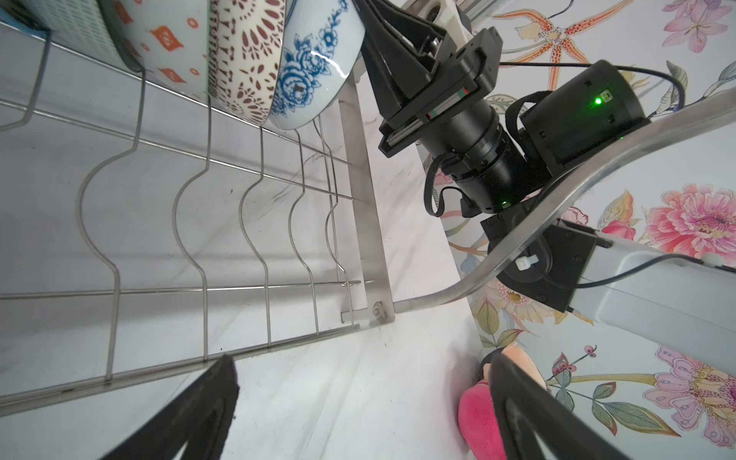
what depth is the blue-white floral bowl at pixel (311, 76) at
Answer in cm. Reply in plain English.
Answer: The distance from the camera to the blue-white floral bowl at pixel (311, 76) is 17.1 cm.
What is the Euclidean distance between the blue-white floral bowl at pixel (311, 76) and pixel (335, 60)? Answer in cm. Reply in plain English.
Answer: The distance of the blue-white floral bowl at pixel (311, 76) from pixel (335, 60) is about 1.9 cm.
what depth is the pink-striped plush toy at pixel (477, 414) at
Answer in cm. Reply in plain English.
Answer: The pink-striped plush toy at pixel (477, 414) lies at roughly 33.9 cm from the camera.
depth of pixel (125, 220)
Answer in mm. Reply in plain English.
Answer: Relative to the camera, pixel (125, 220) sits at a depth of 165 mm.
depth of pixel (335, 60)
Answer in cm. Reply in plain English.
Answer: In camera coordinates, pixel (335, 60) has a depth of 17.1 cm.
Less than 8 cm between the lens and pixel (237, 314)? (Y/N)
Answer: N
